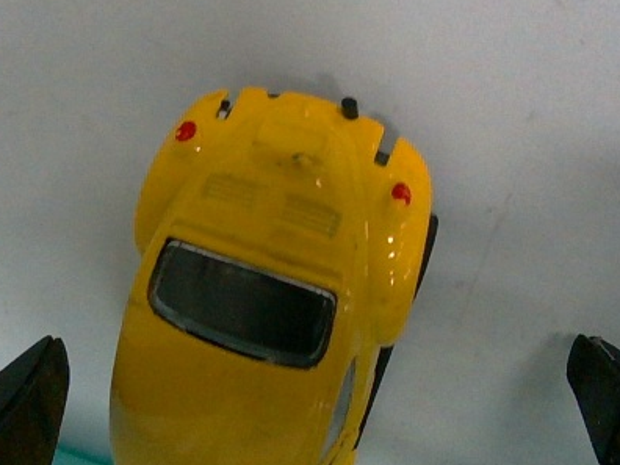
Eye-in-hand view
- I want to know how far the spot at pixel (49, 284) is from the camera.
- ~145 millimetres
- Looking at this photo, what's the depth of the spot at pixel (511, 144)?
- ~99 millimetres
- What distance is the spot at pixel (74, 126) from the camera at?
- ~120 millimetres
